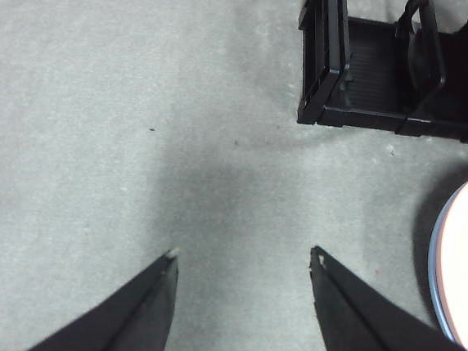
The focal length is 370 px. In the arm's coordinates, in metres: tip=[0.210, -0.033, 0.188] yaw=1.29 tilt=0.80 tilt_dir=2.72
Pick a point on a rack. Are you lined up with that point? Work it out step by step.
Rack: at (362, 56)
Where the gripper would land if lowered straight down: (213, 306)
Error right in the picture ≈ 0.138 m
Error up in the picture ≈ 0.233 m
Picture right, in the arm's axes = (cos(yaw), sin(yaw)) = (cos(1.29), sin(1.29)) = (0.277, 0.961)
Picture up, in the arm's axes = (-sin(yaw), cos(yaw)) = (-0.961, 0.277)
Move = error right * picture right + error up * picture up = 0.138 * (0.277, 0.961) + 0.233 * (-0.961, 0.277) = (-0.186, 0.197) m
Goal = tip + move = (0.210, -0.033) + (-0.186, 0.197) = (0.024, 0.164) m
Distance to move = sqrt((-0.186)^2 + 0.197^2) = 0.271 m
Lined up (within 0.02 m)? 0.271 >= 0.02, so no
